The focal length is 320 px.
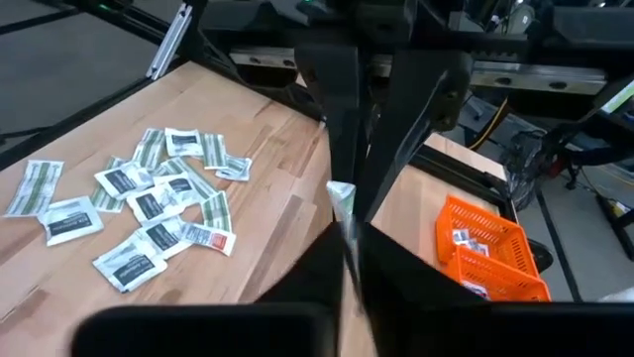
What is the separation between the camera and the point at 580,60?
124 millimetres

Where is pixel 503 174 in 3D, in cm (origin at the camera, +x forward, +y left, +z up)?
(77.4, -43.9, 1.0)

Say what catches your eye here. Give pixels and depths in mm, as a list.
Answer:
- packets (149,207): 401 mm
- pale green-and-white strip packet (341,198): 115 mm

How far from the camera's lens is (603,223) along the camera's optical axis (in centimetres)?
260.8

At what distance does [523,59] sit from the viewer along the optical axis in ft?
0.43

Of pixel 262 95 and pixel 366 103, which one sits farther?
pixel 262 95

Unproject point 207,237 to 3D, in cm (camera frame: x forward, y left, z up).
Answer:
(40.0, 14.4, -7.4)

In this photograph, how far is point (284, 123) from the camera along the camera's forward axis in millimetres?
629

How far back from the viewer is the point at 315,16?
143 millimetres

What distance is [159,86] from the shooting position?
573mm

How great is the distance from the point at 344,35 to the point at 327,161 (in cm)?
45.4

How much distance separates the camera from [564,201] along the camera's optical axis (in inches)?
103.41

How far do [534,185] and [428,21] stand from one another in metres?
2.36

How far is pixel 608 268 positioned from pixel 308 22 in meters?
2.92

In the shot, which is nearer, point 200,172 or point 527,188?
point 200,172

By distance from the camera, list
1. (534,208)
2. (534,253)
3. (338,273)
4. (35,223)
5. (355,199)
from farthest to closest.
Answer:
(534,208)
(534,253)
(35,223)
(355,199)
(338,273)

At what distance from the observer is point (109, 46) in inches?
76.42

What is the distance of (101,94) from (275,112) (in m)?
0.29
